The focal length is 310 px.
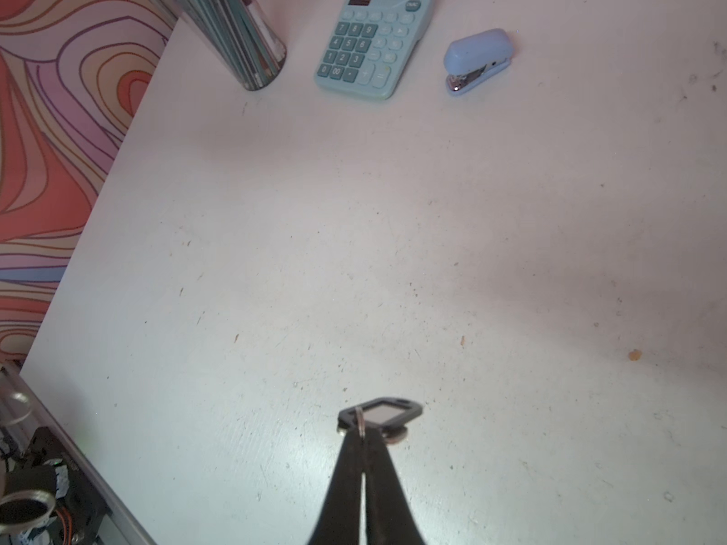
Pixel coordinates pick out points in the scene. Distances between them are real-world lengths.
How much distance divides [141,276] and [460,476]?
48.1cm

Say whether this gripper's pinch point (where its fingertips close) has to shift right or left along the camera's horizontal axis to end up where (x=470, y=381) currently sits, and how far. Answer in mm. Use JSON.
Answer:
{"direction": "right", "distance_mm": 86}

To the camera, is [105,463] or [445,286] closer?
[445,286]

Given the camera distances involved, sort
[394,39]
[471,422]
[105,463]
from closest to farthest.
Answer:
[471,422] → [394,39] → [105,463]

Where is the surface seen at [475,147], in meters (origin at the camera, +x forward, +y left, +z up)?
(0.295, -0.108, 0.112)

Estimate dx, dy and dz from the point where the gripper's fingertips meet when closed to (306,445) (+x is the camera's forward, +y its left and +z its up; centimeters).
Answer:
(18.9, 5.3, -10.0)

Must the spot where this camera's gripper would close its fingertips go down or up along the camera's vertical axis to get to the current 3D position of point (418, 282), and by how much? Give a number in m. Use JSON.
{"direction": "up", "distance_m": 0.042}

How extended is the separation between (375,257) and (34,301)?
69.3 cm

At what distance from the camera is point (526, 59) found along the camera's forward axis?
0.30 metres

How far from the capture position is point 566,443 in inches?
8.36

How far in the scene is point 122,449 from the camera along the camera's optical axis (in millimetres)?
377

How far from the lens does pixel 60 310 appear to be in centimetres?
51.9

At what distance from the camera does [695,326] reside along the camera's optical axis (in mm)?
202

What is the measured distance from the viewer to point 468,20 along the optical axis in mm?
336

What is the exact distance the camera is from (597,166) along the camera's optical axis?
24.9 cm

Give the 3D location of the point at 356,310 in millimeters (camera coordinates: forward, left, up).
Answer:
(300, 7, -35)

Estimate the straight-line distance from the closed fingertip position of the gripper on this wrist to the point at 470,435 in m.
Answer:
0.18

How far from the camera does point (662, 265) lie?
0.711 ft

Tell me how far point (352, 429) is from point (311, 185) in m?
0.31

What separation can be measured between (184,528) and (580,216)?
465 mm

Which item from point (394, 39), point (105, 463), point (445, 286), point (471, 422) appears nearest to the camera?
point (471, 422)

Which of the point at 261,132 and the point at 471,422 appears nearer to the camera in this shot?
the point at 471,422

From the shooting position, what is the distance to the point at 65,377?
0.46 metres

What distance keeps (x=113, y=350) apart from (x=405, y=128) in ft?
1.59

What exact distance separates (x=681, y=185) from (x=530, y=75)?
15.2 cm

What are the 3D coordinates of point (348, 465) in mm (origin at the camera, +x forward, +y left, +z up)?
(77, 4, -45)

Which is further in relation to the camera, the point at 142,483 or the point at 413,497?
the point at 142,483
